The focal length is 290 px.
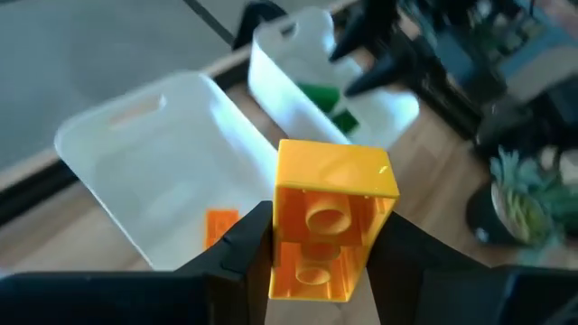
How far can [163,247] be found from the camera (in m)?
0.273

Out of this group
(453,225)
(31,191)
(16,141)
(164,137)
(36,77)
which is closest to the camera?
(31,191)

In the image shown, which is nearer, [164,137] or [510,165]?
[164,137]

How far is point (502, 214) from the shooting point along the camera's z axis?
0.364 meters

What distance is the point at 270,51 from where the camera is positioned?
14.36 inches

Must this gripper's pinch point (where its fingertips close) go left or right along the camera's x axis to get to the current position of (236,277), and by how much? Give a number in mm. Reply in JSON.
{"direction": "left", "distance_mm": 21}

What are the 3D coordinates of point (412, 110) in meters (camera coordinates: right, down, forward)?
(0.152, -0.069, 0.365)

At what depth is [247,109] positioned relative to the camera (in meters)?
0.378

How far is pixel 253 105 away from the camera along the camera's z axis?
384 mm

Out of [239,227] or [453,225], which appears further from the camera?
[453,225]

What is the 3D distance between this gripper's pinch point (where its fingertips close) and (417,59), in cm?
21.7

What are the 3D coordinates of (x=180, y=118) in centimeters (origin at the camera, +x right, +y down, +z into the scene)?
(-11.9, -5.0, 31.3)

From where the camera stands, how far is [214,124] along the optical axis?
1.040 ft

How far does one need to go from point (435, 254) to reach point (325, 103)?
328 mm

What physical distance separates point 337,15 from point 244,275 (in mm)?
543

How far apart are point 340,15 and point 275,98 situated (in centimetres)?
26.7

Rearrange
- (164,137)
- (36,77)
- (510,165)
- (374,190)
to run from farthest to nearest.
(36,77) → (510,165) → (164,137) → (374,190)

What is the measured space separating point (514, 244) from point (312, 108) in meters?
0.314

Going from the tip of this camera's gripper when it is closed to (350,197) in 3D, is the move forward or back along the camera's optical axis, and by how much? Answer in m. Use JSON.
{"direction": "back", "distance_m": 0.032}

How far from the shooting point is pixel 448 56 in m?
0.238

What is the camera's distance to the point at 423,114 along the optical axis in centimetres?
49.4

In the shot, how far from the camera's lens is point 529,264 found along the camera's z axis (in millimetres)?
397

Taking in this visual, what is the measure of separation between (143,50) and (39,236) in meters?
1.245

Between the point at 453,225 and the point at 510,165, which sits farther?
the point at 453,225

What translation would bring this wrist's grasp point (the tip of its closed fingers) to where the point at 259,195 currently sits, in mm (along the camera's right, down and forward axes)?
(-45, 14, 214)

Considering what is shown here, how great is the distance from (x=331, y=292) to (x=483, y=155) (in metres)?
0.489

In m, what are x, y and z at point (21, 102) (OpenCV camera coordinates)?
(-0.941, -0.220, 1.009)
